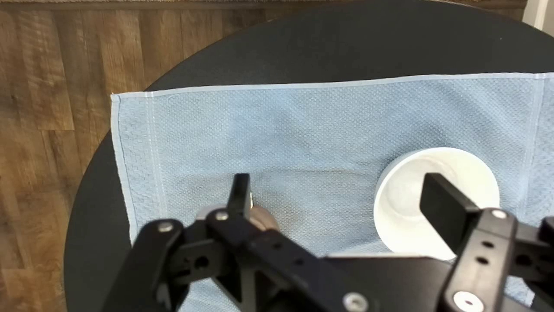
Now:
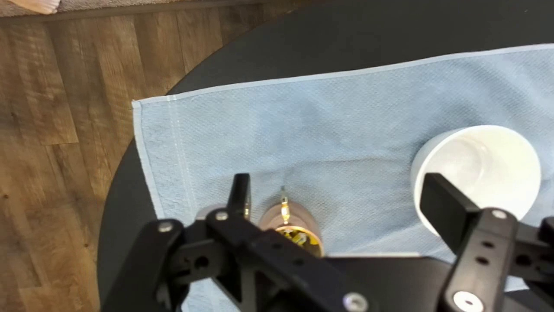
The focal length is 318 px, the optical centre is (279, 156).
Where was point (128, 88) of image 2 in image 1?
[127, 81]
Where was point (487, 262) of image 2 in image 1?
on the gripper
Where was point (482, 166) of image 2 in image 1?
hidden
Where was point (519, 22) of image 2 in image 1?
[492, 50]
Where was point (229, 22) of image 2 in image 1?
[231, 25]
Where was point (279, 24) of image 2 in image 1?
[257, 32]
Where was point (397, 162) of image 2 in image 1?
[365, 177]
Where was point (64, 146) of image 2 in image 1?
[59, 133]
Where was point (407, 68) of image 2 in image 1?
[380, 85]
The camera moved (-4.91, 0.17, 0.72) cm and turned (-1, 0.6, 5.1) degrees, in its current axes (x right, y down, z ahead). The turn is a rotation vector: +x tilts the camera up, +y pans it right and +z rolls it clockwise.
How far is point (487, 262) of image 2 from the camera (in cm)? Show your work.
In image 1: it moves with the camera, so can't triangulate
Depth by eye ≈ 8.5 cm
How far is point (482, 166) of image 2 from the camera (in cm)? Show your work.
In image 1: hidden, so can't triangulate
Depth by eye ≈ 46.3 cm
